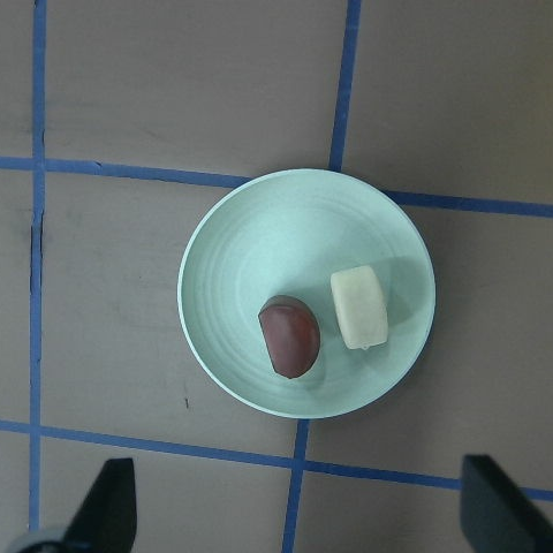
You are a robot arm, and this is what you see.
### distance from camera to the green plate seen at (x=292, y=227), in centimeters? Tell me briefly.
Roughly 43 cm.

### Does the green plate seen at (x=292, y=227) measure less than 50 cm from side to side? True or false?
true

